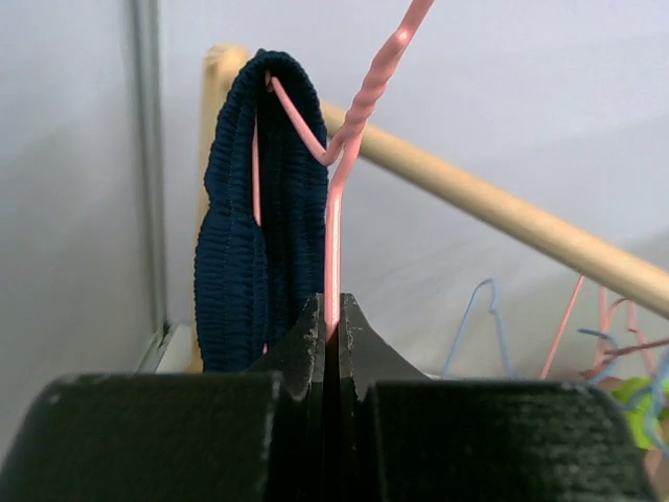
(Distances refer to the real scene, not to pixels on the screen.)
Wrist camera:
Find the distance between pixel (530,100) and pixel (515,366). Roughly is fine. 57 centimetres
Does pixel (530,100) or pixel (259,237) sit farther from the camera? pixel (530,100)
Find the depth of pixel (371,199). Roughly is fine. 64 centimetres
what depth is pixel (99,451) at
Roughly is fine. 3 centimetres
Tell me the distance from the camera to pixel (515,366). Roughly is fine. 86 centimetres
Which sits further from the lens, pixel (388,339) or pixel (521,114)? pixel (388,339)
